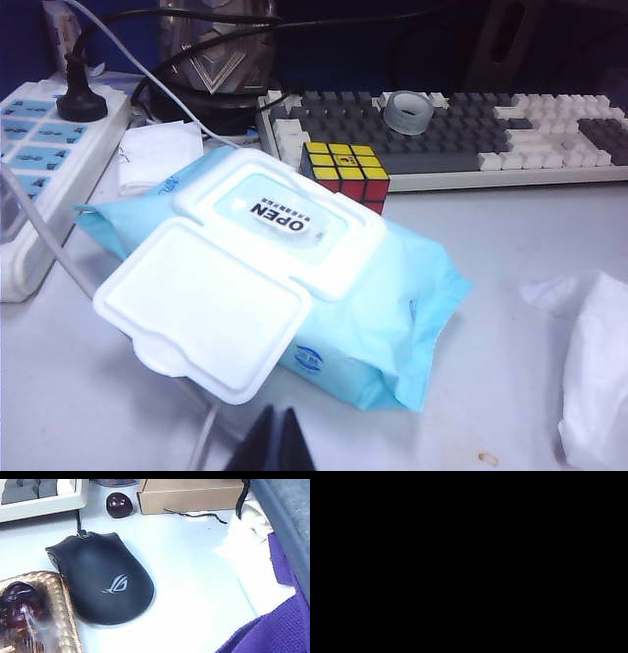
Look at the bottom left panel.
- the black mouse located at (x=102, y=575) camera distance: 31.7 centimeters
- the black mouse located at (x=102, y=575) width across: 5.9 centimeters
